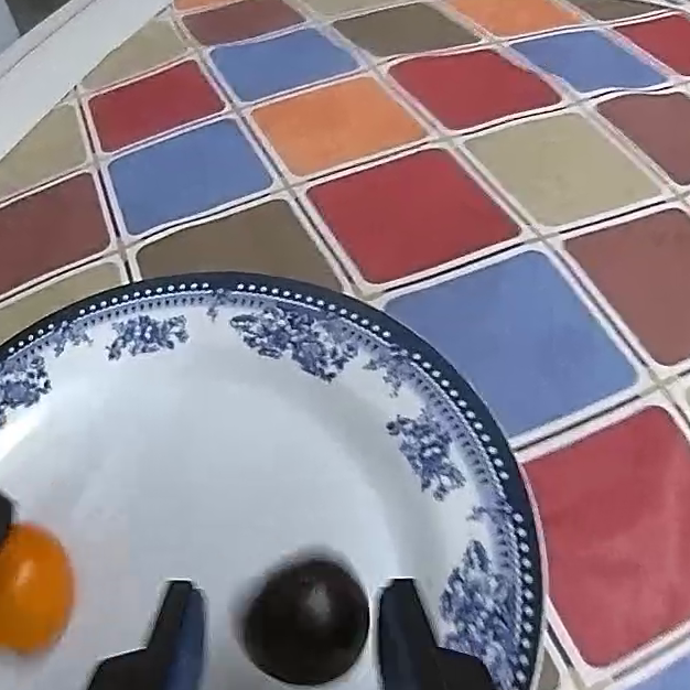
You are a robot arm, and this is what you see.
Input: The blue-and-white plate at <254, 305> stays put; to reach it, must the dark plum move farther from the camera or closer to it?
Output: farther
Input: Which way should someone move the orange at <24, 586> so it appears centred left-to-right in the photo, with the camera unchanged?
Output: right
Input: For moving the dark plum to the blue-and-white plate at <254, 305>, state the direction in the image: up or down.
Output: up
